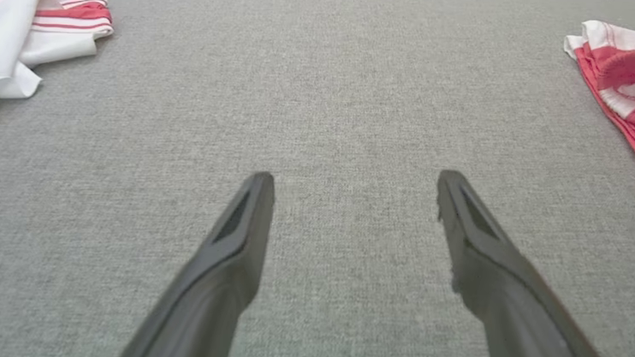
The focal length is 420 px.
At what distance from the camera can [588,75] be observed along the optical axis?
238 millimetres

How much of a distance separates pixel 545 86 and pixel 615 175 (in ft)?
0.244

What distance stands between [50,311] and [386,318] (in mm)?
117

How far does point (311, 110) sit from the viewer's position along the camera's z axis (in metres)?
0.224

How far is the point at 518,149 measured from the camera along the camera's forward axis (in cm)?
19.8

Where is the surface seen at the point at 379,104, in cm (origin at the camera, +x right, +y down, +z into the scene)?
(3.4, -4.1, 22.6)

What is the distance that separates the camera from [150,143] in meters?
0.210

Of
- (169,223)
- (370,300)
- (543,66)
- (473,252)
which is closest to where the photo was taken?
(473,252)

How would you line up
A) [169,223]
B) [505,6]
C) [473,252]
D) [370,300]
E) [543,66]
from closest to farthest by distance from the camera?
[473,252]
[370,300]
[169,223]
[543,66]
[505,6]

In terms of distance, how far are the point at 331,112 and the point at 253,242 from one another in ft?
0.476

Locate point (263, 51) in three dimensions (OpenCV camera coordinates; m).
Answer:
(-0.035, -0.084, 0.274)

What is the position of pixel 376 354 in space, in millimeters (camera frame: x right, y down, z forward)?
(19, 58, 140)

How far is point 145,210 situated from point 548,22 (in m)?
0.316

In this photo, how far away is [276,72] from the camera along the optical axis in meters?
0.253

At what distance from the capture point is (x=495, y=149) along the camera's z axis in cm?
19.9

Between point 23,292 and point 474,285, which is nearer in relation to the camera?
point 474,285

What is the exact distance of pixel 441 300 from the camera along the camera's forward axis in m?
0.150

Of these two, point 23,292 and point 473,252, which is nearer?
point 473,252

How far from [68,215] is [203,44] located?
0.153 metres

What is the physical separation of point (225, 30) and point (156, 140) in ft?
0.422

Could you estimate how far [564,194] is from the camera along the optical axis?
17.8 centimetres

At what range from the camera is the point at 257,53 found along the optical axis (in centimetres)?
27.3

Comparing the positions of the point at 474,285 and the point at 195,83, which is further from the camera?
the point at 195,83
